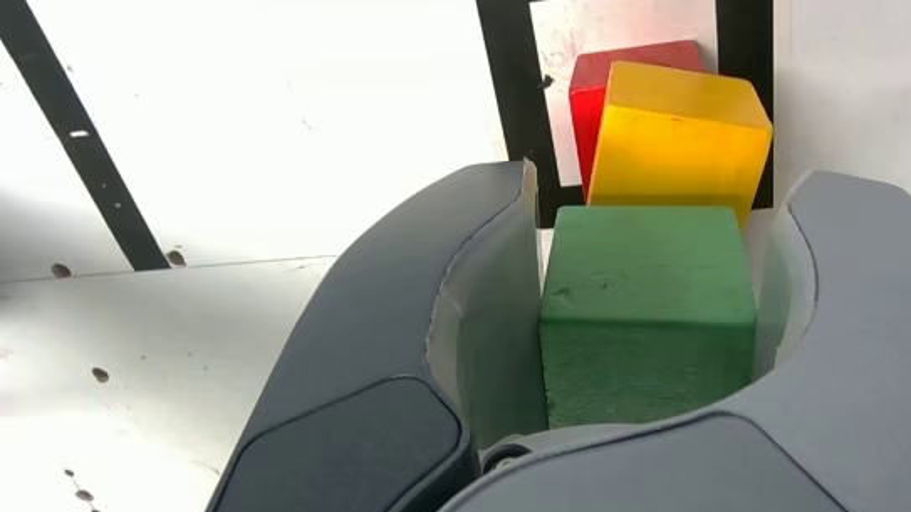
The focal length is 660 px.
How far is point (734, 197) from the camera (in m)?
0.16
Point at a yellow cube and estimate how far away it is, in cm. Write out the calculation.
Position in the image: (678, 140)
Opposite edges: (597, 130), (768, 157)
Apparent size = √((768 - 597)² + (157 - 130)²) = 173 px
Actual size ≈ 4.2 cm
Distance = focal length · actual size / apparent size = 660 · 4.2 / 173 = 16.0 cm
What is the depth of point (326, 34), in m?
0.24
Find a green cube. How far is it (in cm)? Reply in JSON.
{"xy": [648, 313], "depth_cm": 11.8}
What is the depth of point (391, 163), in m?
0.26
